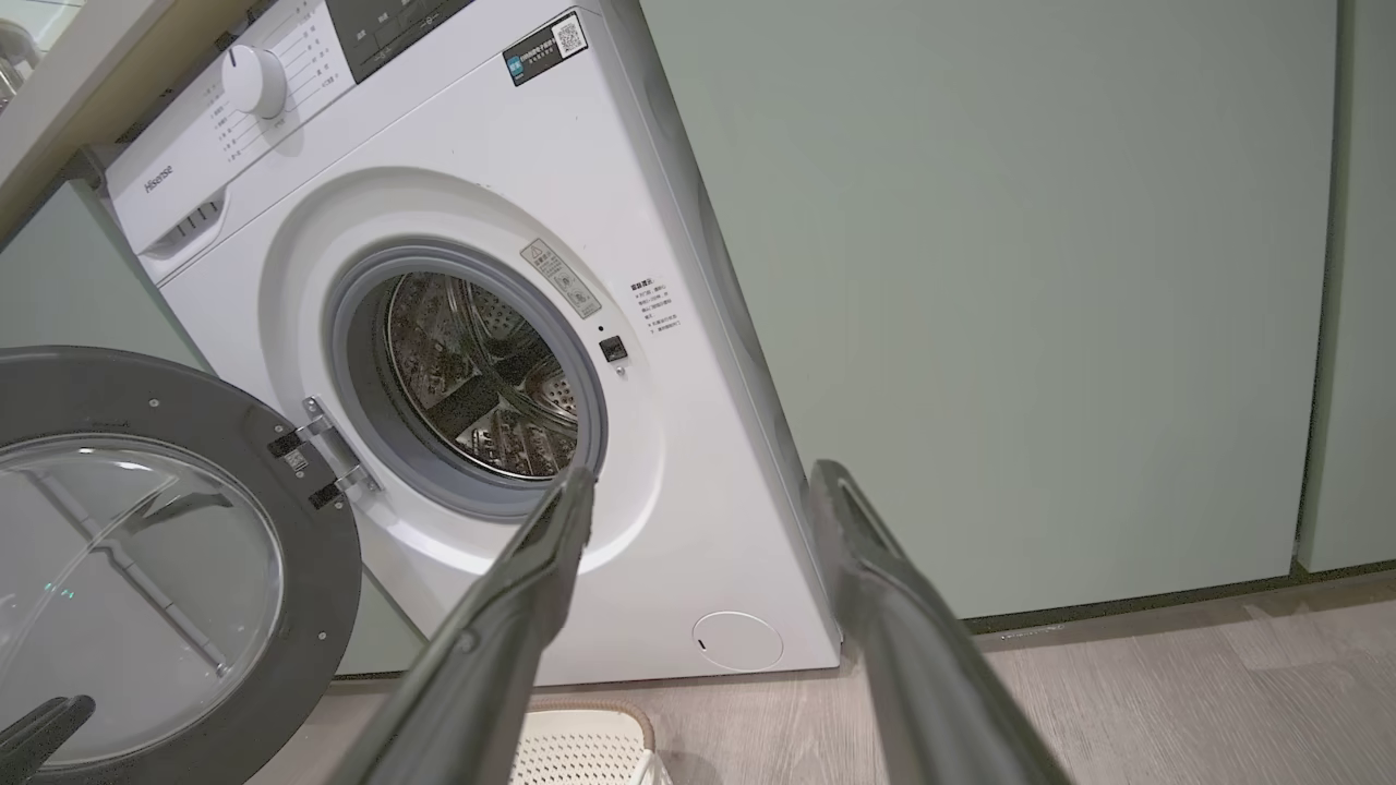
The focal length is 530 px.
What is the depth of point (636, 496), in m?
0.589
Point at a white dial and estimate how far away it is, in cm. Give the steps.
Pixel: (254, 77)
Endpoints: (221, 74), (286, 89)
Size in pixels = √((286 − 221)² + (89 − 74)²) = 67 px
Actual size ≈ 5.6 cm
Depth = focal length × actual size / size in pixels = 530 × 5.6 / 67 = 44.3 cm
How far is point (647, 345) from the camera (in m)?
0.481
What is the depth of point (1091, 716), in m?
0.514
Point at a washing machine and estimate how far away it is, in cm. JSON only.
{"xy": [409, 200], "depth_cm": 48.0}
